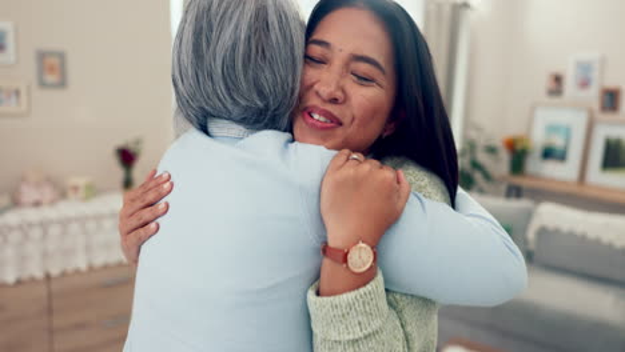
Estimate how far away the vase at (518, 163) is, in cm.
431.2
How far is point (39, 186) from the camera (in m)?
2.840
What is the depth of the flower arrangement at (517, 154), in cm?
425.4
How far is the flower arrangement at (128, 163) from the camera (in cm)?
316.1
